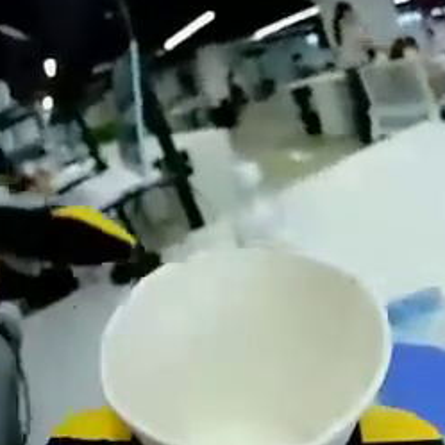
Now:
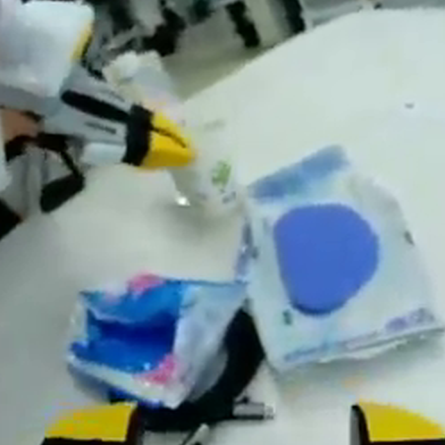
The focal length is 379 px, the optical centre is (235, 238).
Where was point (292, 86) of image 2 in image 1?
[376, 202]
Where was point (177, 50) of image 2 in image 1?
[240, 125]
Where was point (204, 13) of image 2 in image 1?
[269, 91]
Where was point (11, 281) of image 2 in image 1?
[74, 351]
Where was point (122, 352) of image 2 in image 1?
out of view
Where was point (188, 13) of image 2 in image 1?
[253, 90]
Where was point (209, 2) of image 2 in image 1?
[276, 83]
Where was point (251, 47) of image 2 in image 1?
[313, 135]
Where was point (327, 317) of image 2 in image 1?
out of view
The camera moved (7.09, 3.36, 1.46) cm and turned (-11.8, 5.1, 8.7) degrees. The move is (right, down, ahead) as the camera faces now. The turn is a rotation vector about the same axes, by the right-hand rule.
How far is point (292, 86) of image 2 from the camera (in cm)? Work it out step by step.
In image 1: (376, 202)
Lens distortion: too large to triangulate
Depth ≈ 59.2 cm
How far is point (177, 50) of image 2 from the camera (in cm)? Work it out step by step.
In image 1: (240, 125)
Lens distortion: too large to triangulate
Depth ≈ 404.2 cm
